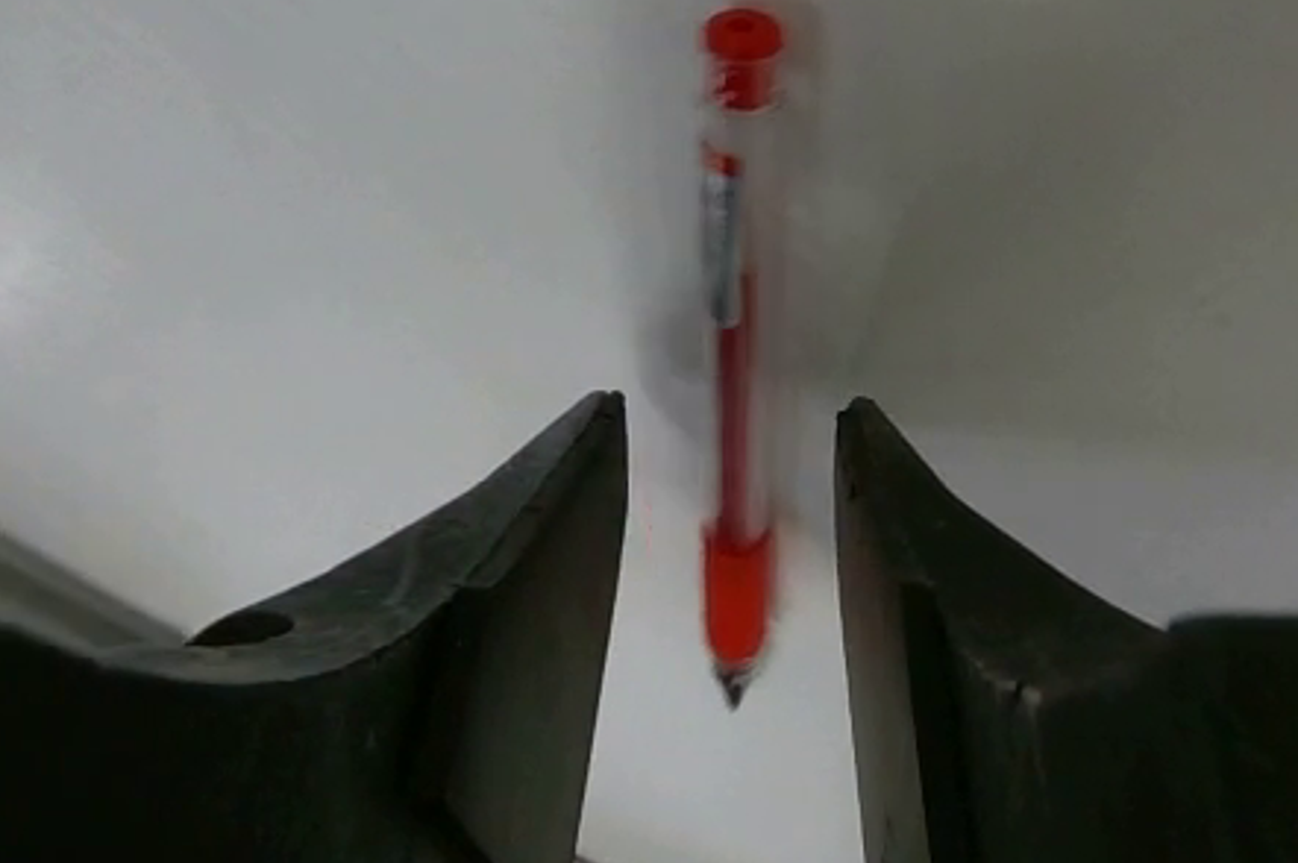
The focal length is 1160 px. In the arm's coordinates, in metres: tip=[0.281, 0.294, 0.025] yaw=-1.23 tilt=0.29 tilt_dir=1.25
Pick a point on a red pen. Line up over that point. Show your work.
Red pen: pixel (732, 315)
Going straight down, the gripper lands at: (742, 379)
Error right in the picture ≈ 0.000 m
Error up in the picture ≈ 0.012 m
Picture right, in the arm's axes = (cos(yaw), sin(yaw)) = (cos(-1.23), sin(-1.23)) = (0.334, -0.942)
Picture up, in the arm's axes = (-sin(yaw), cos(yaw)) = (0.942, 0.334)
Move = error right · picture right + error up · picture up = 0.000 · (0.334, -0.942) + 0.012 · (0.942, 0.334) = (0.011, 0.004) m
Goal = tip + move = (0.281, 0.294) + (0.011, 0.004) = (0.292, 0.298) m
Length of the move = √(0.011² + 0.004²) = 0.012 m
Lined up to begin with (within 0.02 m)? 0.012 < 0.02, so yes
